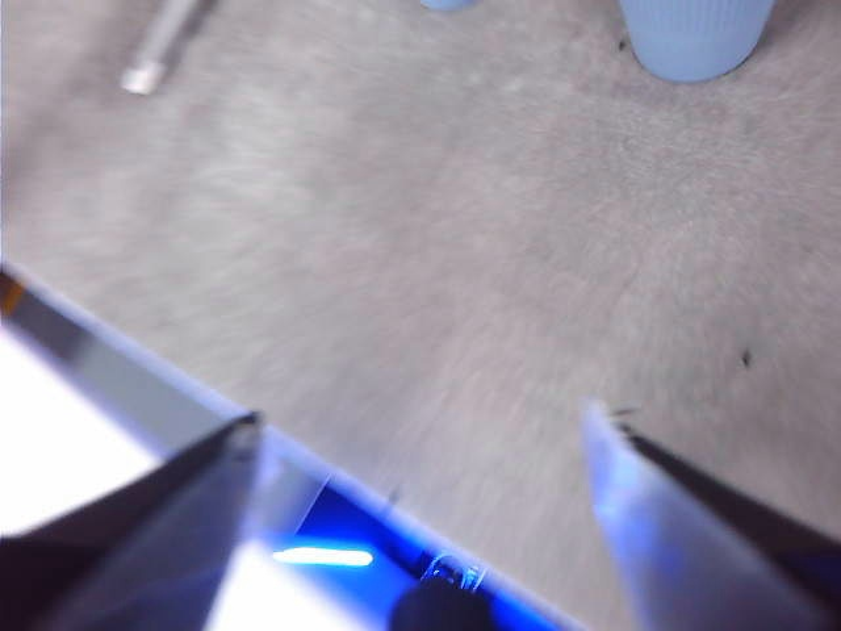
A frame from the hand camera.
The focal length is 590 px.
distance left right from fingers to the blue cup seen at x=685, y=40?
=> 106 mm to the right.
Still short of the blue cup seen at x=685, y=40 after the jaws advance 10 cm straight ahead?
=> Yes.
